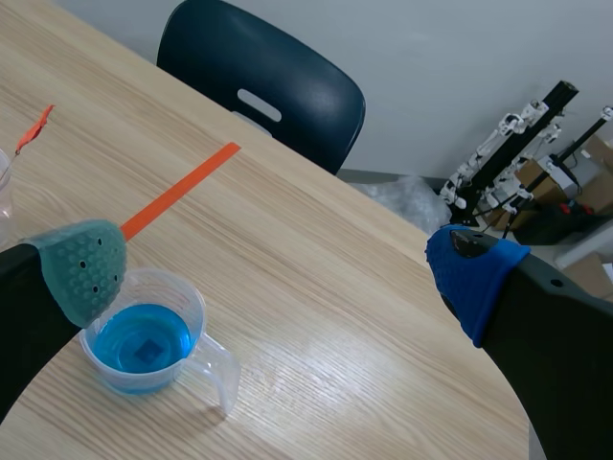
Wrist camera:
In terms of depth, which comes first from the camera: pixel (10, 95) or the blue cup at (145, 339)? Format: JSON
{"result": "blue cup at (145, 339)"}

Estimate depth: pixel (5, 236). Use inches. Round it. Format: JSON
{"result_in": 14}

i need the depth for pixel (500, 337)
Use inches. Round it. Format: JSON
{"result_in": 4}

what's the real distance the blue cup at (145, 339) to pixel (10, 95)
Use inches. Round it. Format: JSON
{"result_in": 15}

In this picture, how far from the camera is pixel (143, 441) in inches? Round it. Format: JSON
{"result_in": 12}

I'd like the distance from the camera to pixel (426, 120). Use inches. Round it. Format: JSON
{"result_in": 59}

